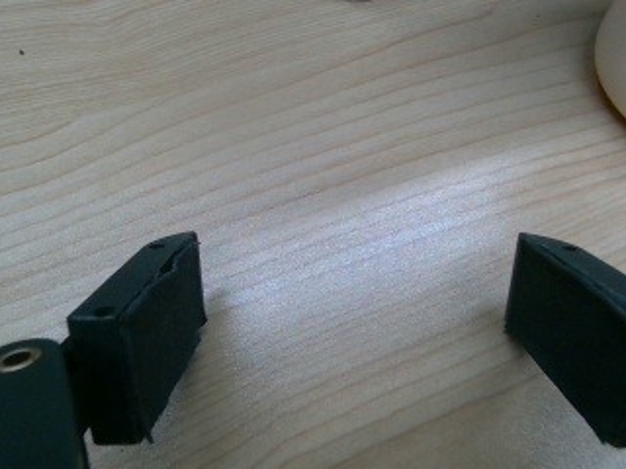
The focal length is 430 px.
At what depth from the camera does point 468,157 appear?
128mm

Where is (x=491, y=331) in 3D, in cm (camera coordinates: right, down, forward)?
(4.3, 2.4, 10.3)

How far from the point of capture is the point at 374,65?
0.486 ft

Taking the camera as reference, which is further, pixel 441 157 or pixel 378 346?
pixel 441 157

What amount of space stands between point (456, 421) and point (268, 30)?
0.142 m

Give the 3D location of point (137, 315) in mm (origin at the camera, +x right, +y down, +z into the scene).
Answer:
(-26, 12, 64)

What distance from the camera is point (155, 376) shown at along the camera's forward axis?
69 millimetres

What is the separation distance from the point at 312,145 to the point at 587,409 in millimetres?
95

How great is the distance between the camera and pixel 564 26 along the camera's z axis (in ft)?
0.518

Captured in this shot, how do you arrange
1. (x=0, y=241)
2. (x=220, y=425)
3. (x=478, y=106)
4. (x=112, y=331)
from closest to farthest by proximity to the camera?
(x=112, y=331)
(x=220, y=425)
(x=0, y=241)
(x=478, y=106)

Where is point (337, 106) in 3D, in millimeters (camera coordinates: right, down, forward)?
(8, -42, 139)

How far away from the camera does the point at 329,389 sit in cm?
9.7

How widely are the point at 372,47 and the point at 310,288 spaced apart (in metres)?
0.095

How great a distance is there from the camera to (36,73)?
14.7 cm

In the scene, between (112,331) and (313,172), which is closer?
(112,331)

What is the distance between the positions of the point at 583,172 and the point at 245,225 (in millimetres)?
101

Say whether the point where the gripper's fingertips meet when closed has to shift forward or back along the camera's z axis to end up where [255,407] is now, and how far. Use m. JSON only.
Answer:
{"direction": "back", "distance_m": 0.019}

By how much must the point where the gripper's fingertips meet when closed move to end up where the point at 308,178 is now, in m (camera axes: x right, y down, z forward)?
(-0.011, -0.024, 0.011)

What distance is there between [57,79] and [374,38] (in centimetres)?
11.3

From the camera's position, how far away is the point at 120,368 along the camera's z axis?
0.202 ft

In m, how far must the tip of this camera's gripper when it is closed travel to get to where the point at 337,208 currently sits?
0.017

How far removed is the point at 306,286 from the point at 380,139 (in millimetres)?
54

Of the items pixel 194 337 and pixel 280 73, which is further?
pixel 280 73

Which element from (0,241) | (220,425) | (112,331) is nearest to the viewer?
(112,331)

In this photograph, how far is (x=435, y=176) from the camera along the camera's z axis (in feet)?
0.410

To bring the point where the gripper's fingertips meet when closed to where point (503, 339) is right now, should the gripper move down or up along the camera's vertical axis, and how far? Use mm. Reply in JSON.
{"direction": "down", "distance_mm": 18}

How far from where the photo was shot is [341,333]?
103 millimetres
